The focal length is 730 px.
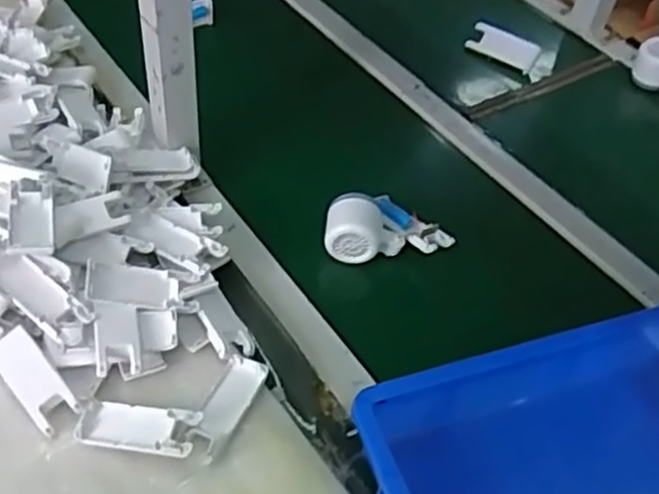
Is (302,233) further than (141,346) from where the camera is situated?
Yes

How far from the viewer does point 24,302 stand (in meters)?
0.628

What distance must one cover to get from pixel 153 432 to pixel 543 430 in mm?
328

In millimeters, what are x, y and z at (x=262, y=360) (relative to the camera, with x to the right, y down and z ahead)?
(-62, 105, 666)

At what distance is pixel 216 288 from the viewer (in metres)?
0.680

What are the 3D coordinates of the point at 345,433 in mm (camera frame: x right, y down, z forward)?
(14, 162, 632)

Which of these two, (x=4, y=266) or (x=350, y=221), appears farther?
(x=350, y=221)

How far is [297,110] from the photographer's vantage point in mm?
1121

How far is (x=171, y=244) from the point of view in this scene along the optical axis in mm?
703

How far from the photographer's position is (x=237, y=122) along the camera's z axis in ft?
3.745

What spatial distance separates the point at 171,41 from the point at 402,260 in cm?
33.1

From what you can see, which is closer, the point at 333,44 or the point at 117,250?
the point at 117,250

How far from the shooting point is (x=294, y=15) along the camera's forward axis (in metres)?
1.075

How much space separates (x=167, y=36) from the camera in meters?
0.690

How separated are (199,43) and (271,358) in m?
0.608

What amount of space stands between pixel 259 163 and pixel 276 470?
2.088 ft

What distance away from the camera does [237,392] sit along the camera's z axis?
2.085ft

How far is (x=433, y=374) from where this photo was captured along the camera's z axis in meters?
0.598

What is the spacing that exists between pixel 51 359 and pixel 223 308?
15.9 cm

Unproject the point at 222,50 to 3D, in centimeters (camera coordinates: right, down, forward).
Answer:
(-16.4, -30.3, 110.7)

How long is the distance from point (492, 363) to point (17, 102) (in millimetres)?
587

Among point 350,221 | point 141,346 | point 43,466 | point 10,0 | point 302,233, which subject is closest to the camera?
point 43,466

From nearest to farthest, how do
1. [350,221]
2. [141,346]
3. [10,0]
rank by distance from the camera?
[141,346] → [350,221] → [10,0]
